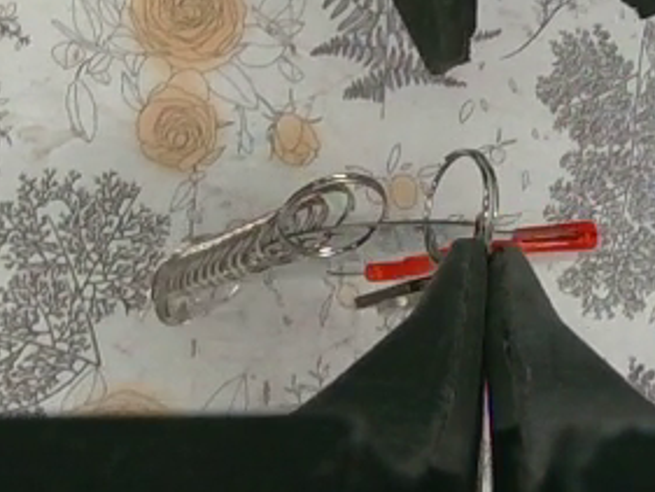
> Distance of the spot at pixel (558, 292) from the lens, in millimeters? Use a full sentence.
The camera sees the spot at pixel (558, 292) at a depth of 349 mm.
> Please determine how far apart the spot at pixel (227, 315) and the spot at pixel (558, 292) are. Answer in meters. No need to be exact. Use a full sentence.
The spot at pixel (558, 292) lies at a distance from the spot at pixel (227, 315) of about 0.13 m.
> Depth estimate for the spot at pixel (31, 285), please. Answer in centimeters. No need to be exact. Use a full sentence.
From where the picture was taken, the spot at pixel (31, 285) is about 30 cm away.
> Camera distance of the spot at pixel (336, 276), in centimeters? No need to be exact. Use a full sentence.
The range from the camera to the spot at pixel (336, 276) is 33 cm.
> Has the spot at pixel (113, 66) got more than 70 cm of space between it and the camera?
No
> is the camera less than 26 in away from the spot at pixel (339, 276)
Yes
